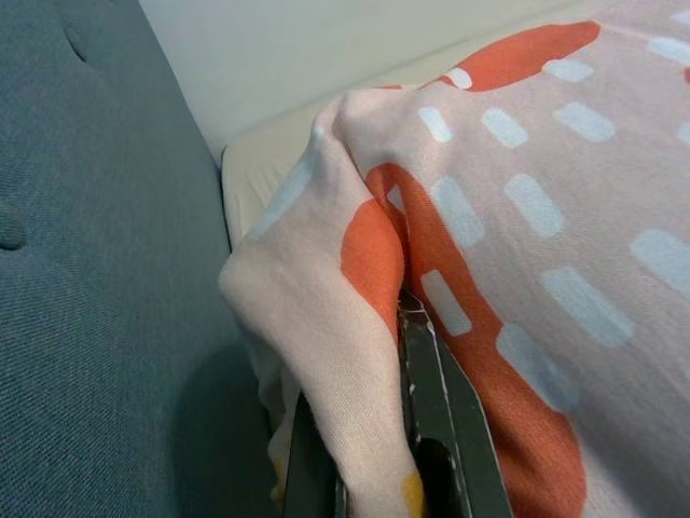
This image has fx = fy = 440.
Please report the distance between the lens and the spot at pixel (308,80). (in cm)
91.2 cm.
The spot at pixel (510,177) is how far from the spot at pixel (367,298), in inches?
1.7 in.
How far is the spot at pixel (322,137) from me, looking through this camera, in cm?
12.4 cm.
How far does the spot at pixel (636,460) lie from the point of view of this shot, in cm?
7.1 cm.
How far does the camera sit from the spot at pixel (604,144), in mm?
96 mm.
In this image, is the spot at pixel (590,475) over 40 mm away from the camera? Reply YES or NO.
YES.
